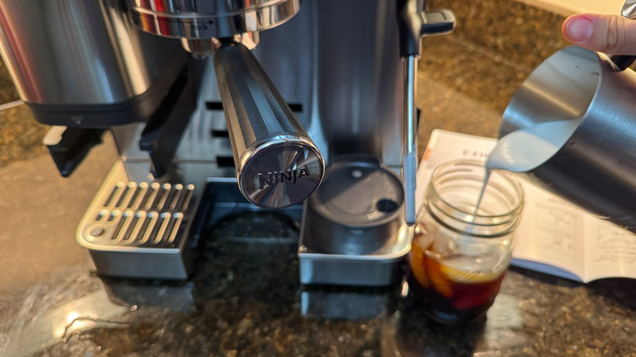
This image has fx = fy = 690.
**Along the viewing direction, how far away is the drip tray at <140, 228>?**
0.537 meters.

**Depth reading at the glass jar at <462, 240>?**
0.513 meters.

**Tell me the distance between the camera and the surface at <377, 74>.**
0.538 meters.

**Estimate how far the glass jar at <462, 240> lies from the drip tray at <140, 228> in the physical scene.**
0.246 meters.

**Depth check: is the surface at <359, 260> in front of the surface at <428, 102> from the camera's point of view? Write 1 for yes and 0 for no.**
1

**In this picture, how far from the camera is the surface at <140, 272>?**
0.542 meters.

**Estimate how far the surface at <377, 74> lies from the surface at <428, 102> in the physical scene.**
0.239 meters.

